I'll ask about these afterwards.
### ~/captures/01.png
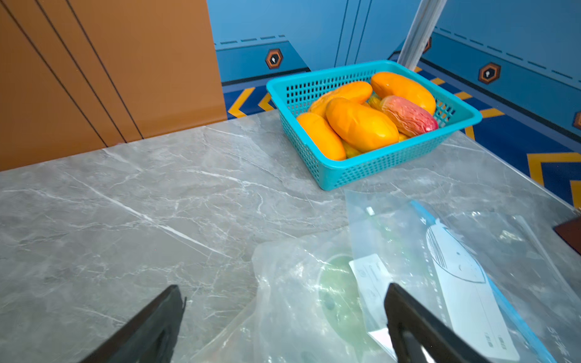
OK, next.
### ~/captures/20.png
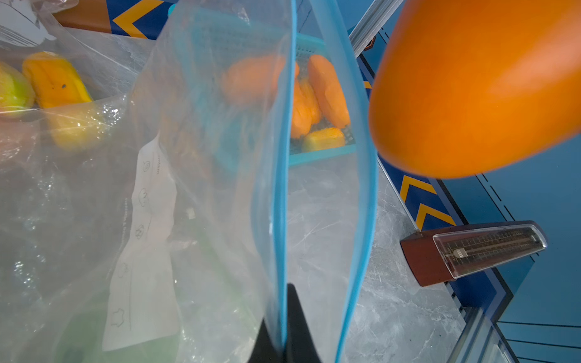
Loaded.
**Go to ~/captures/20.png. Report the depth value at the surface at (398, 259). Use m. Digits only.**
0.458

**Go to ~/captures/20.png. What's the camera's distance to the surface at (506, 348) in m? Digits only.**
0.514

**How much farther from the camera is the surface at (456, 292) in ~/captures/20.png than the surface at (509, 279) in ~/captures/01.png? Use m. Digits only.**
0.241

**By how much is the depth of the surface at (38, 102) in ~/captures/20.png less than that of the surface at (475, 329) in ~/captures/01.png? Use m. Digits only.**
0.067

